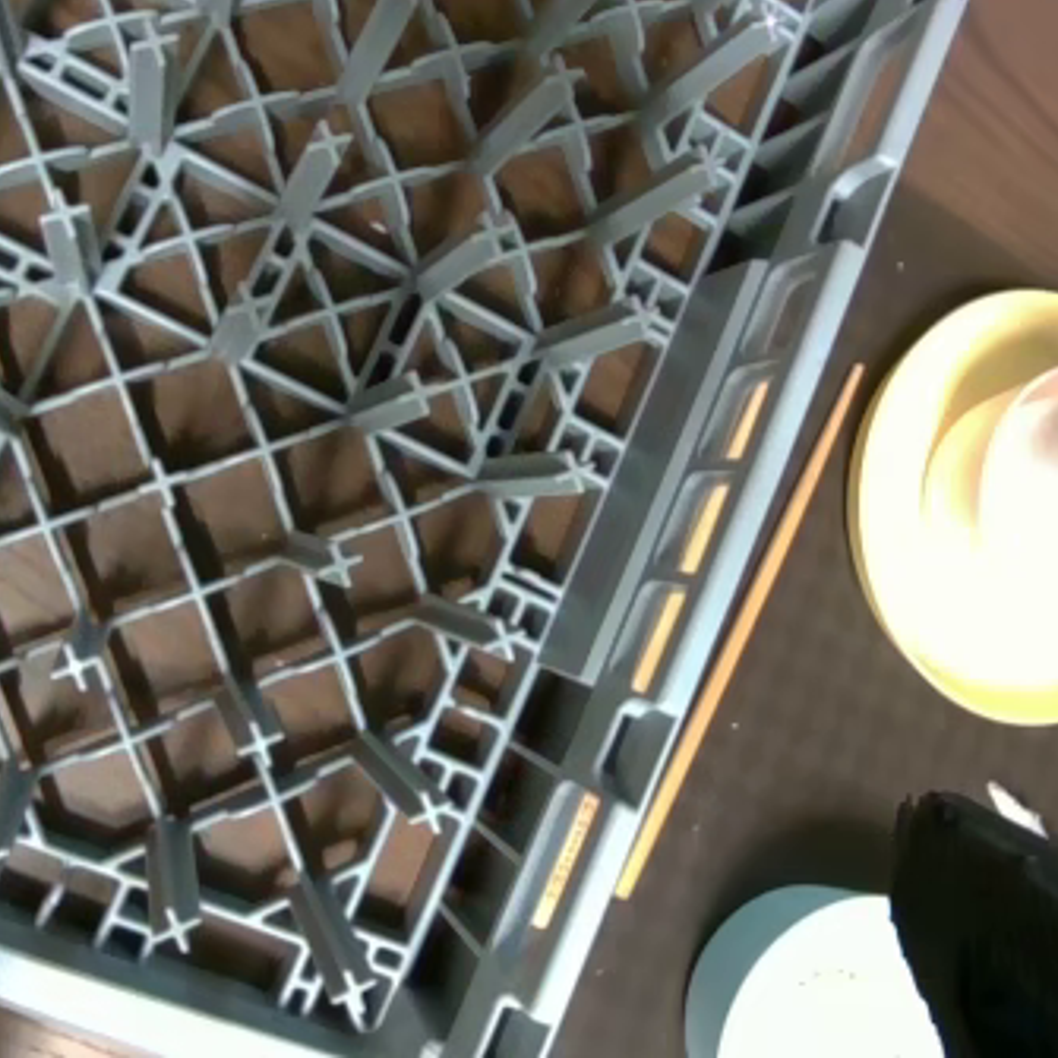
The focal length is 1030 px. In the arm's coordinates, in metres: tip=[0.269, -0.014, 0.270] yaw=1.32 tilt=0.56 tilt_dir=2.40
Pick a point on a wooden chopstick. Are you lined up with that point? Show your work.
Wooden chopstick: at (825, 443)
Spot straight below the gripper: (190, 608)
Gap right in the image ~ 0.257 m
Gap up in the image ~ 0.066 m
Image right, in the arm's axes = (cos(yaw), sin(yaw)) = (cos(1.32), sin(1.32)) = (0.248, 0.969)
Image up, in the arm's axes = (-sin(yaw), cos(yaw)) = (-0.969, 0.248)
Move = gap right * image right + gap up * image up = 0.257 * (0.248, 0.969) + 0.066 * (-0.969, 0.248) = (0.000, 0.265) m
Target = tip + move = (0.269, -0.014) + (0.000, 0.265) = (0.269, 0.251) m
Distance to move = sqrt(0.000**2 + 0.265**2) = 0.265 m
Lined up (within 0.02 m)? 0.265 >= 0.02, so no
